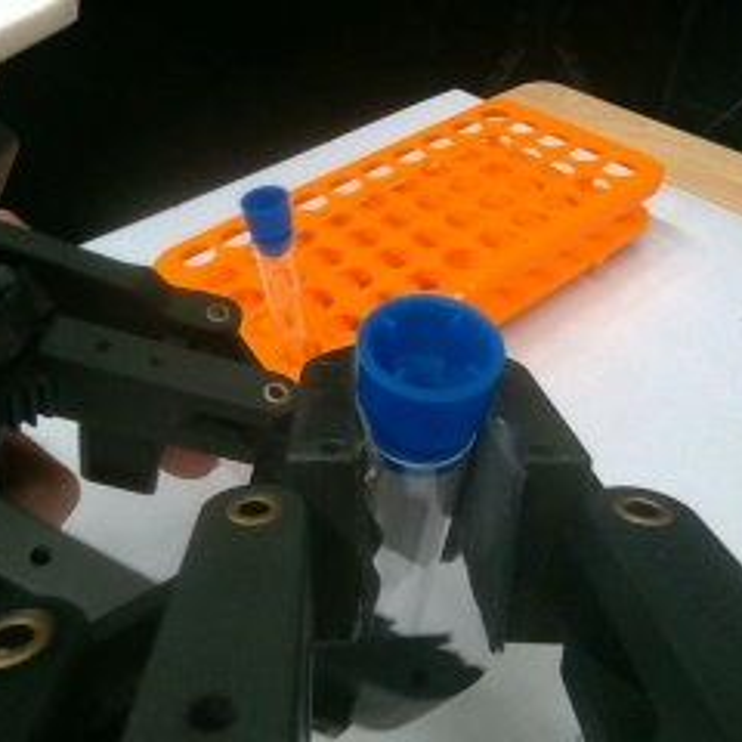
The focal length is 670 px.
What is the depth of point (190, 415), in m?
0.138
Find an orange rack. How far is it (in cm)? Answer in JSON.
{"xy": [477, 211], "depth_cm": 33.0}
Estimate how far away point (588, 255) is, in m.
0.344
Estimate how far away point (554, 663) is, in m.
0.224
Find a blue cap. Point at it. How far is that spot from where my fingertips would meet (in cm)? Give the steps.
Where the fingertips would meet: at (395, 409), depth ≈ 11.2 cm
Blue cap: at (431, 353), depth ≈ 9.3 cm
Ahead = object depth - fingertip depth = 9.3 - 11.2 = -1.9 cm
Right of the fingertips ≈ 0.3 cm
Down from the fingertips ≈ -0.9 cm
Total distance = sqrt(ahead^2 + right^2 + down^2) = sqrt((-1.9)^2 + 0.3^2 + (-0.9)^2) = 2.1 cm
